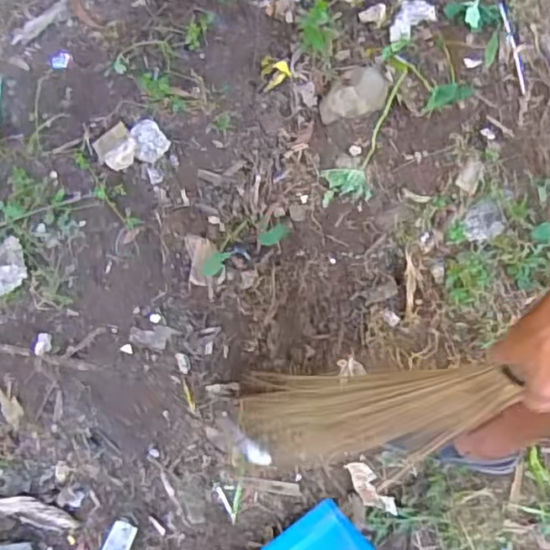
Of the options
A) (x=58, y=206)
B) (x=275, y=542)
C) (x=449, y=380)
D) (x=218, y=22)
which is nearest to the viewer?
(x=449, y=380)

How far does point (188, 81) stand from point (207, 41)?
114 mm

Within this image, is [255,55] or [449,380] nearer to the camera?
[449,380]

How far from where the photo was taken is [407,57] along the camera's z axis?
1367mm

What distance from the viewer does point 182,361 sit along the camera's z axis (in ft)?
3.925

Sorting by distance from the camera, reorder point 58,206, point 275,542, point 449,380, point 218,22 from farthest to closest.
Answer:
point 218,22 > point 58,206 > point 275,542 > point 449,380

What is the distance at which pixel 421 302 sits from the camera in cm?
125.6

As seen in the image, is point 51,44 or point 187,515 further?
point 51,44

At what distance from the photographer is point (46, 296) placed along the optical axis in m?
1.211

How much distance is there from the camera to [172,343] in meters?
1.209

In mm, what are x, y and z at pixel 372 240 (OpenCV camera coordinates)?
(204, -75, 1291)

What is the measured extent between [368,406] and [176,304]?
0.566 m

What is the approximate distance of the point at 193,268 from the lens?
1252mm

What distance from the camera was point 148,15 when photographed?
1.304m

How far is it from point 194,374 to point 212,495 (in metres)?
0.220

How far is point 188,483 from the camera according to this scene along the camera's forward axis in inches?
44.98

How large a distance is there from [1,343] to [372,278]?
754 mm

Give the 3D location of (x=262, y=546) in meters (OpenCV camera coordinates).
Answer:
(-0.023, 0.477, 1.115)

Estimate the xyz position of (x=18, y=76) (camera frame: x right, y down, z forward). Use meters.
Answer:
(-0.535, -0.413, 1.229)

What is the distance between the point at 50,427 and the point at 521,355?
90.8cm

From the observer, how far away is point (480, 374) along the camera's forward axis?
65.3 cm

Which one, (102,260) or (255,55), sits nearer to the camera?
(102,260)

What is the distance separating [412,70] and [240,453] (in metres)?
0.900
